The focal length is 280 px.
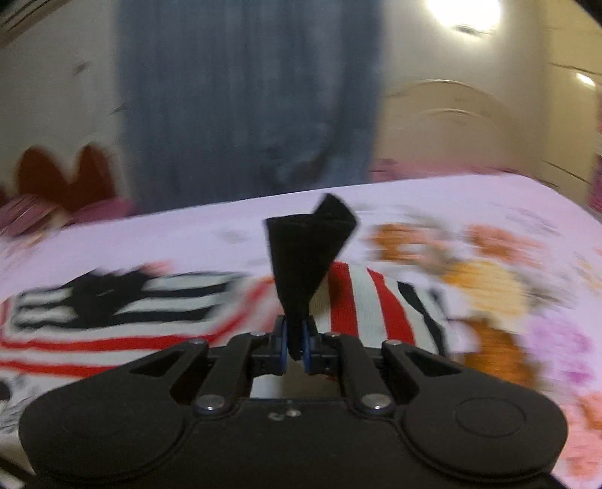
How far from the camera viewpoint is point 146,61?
108.9 cm

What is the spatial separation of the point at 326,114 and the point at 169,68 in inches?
35.47

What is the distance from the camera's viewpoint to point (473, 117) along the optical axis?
4.900 feet

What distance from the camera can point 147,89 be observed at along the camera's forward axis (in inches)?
46.35

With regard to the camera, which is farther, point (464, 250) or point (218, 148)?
point (218, 148)

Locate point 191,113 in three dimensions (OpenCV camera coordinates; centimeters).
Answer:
(-56.9, -77.5, 129.5)

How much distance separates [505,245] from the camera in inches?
13.90

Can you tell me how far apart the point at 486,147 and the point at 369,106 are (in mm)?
1052

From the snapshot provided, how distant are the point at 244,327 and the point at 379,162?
1.598 m

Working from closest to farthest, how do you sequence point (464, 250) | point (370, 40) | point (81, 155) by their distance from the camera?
point (464, 250) < point (370, 40) < point (81, 155)

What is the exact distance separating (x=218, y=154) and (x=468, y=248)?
138.6 cm

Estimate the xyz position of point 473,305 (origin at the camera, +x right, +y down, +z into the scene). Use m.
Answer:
(0.199, 0.055, 0.268)

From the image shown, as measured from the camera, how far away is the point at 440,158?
1.623 meters

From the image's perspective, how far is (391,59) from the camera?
130.1 cm

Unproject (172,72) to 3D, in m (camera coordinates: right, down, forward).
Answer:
(-0.673, -0.991, 1.157)

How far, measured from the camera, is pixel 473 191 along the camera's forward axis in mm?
528

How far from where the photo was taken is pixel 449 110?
4.809ft

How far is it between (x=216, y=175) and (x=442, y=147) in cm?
145.8

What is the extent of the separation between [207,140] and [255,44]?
1.960 ft

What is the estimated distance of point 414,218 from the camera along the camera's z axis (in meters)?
0.449

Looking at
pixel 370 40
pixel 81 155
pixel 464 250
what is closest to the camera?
pixel 464 250

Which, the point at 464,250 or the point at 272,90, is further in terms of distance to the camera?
the point at 272,90

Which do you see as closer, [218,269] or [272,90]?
[218,269]
